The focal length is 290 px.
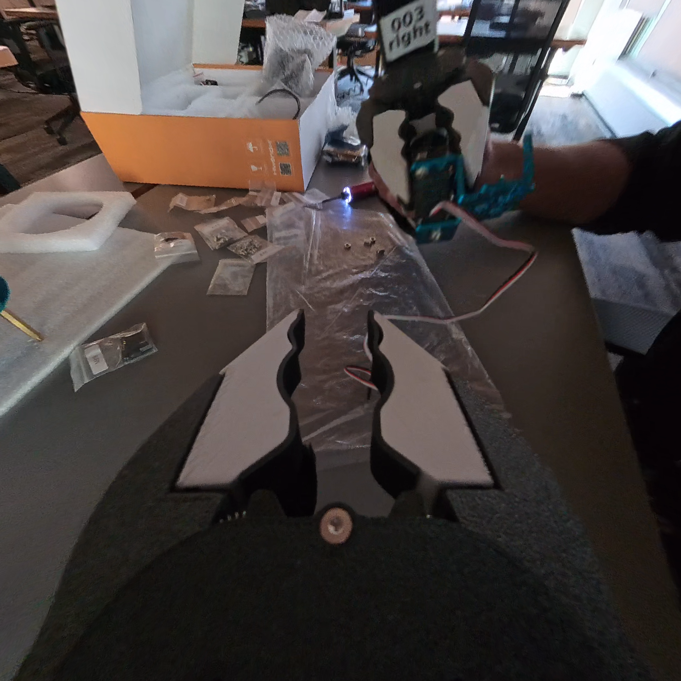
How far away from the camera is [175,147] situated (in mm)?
385

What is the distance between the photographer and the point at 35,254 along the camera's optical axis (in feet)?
1.028

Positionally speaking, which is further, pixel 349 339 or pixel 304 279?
pixel 304 279

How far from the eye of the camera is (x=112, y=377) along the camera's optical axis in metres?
0.226

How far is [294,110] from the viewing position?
45.2cm

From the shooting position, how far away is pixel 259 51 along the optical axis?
2.194 m

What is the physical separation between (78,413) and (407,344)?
24.3 cm

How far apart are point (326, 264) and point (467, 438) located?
273mm

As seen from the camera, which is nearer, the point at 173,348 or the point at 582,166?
the point at 173,348

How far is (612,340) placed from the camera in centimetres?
36.5

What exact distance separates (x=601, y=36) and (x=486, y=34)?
3.754 metres

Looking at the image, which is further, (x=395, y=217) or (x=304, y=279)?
(x=304, y=279)

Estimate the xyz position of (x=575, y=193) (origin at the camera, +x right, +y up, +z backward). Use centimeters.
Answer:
(27.2, 17.0, -33.1)

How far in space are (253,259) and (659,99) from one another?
4.002 meters

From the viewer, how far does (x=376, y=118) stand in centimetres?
21.6

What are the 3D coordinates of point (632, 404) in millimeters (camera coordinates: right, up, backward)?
(237, -52, -232)

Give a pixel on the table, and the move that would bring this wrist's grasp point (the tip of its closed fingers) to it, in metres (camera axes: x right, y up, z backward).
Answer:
[516, 368], offset (0.146, -0.038, -0.085)

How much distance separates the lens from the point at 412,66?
0.226 metres
